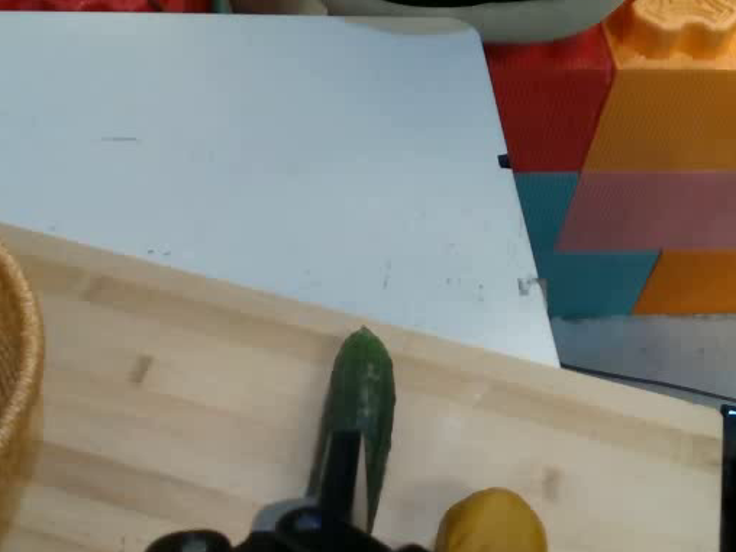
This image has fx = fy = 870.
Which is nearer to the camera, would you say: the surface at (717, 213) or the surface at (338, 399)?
the surface at (338, 399)
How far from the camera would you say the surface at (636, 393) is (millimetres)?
about 516mm
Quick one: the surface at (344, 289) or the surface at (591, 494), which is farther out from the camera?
the surface at (344, 289)
